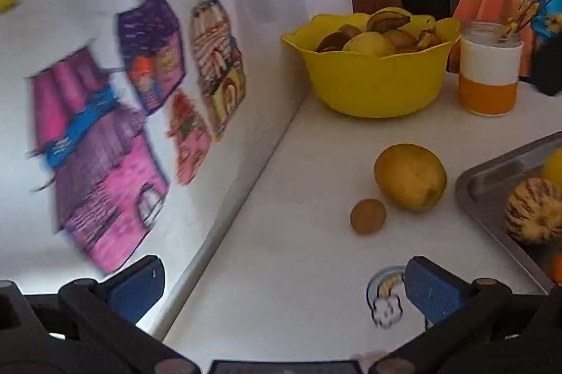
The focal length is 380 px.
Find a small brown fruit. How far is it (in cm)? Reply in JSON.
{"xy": [367, 216], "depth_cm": 27.6}
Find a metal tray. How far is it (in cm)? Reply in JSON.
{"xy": [495, 167], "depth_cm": 30.5}
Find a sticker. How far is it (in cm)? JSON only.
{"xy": [386, 299], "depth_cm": 23.1}
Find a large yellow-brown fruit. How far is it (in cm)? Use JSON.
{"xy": [410, 177], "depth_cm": 27.2}
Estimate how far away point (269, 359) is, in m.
0.203
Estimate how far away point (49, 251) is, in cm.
14.0
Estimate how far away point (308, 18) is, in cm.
52.1
